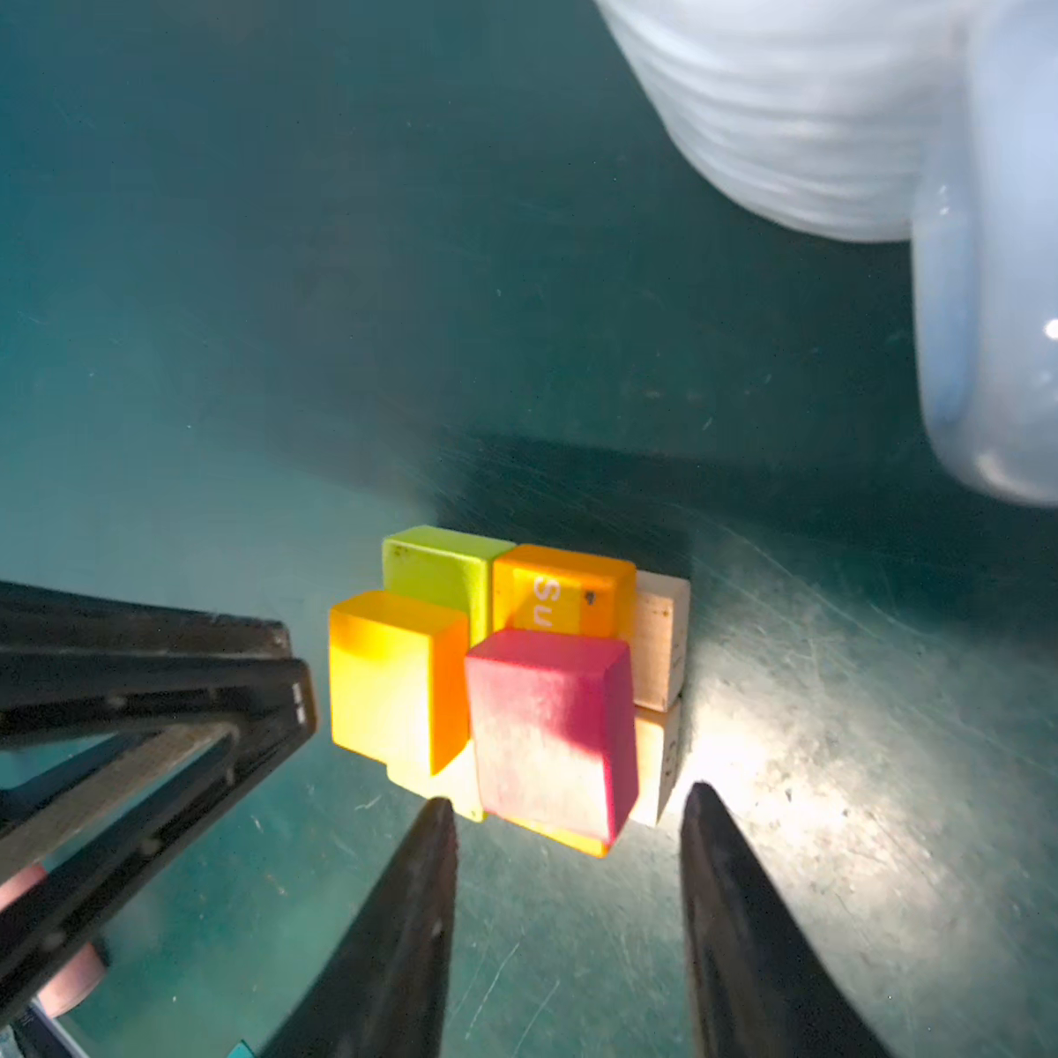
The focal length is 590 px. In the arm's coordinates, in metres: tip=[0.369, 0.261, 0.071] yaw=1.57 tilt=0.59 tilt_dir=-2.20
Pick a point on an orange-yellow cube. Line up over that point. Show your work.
Orange-yellow cube: pixel (397, 641)
Spot straight below the gripper: (583, 773)
Error right in the image ≈ -0.044 m
Error up in the image ≈ 0.015 m
Image right, in the arm's axes = (cos(yaw), sin(yaw)) = (cos(1.57), sin(1.57)) = (0.001, 1.000)
Image up, in the arm's axes = (-sin(yaw), cos(yaw)) = (-1.000, 0.001)
Move = error right × image right + error up × image up = -0.044 × (0.001, 1.000) + 0.015 × (-1.000, 0.001) = (-0.015, -0.044) m
New position = tip + move = (0.369, 0.261) + (-0.015, -0.044) = (0.354, 0.217) m
Length of the move = √((-0.015)² + (-0.044)²) = 0.046 m
Already lined up (within 0.02 m)? 0.046 ≥ 0.02, so no
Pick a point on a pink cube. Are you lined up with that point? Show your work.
Pink cube: pixel (549, 685)
Spot straight below the gripper: (583, 773)
Error right in the image ≈ -0.007 m
Error up in the image ≈ 0.015 m
Image right, in the arm's axes = (cos(yaw), sin(yaw)) = (cos(1.57), sin(1.57)) = (0.001, 1.000)
Image up, in the arm's axes = (-sin(yaw), cos(yaw)) = (-1.000, 0.001)
Move = error right × image right + error up × image up = -0.007 × (0.001, 1.000) + 0.015 × (-1.000, 0.001) = (-0.015, -0.007) m
New position = tip + move = (0.369, 0.261) + (-0.015, -0.007) = (0.354, 0.254) m
Length of the move = √((-0.015)² + (-0.007)²) = 0.017 m
Lined up (within 0.02 m)? 0.017 < 0.02, so yes
